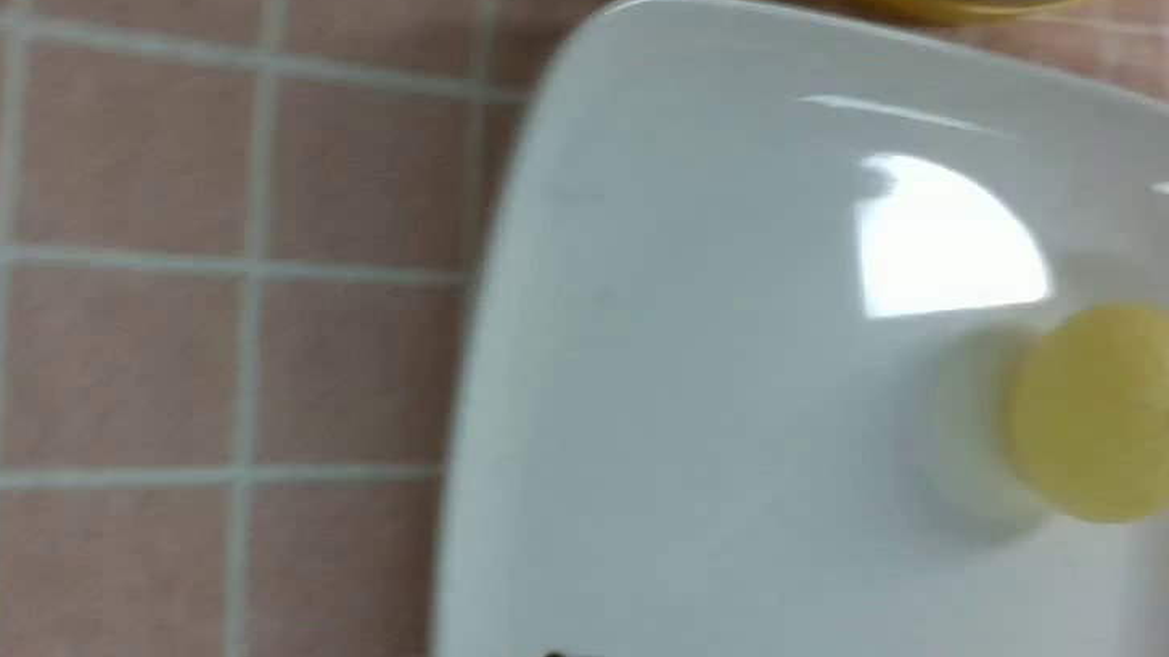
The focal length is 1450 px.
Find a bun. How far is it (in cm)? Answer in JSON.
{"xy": [1108, 410], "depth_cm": 34.5}
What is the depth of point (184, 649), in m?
0.275
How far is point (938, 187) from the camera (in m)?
0.359
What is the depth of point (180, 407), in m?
0.276
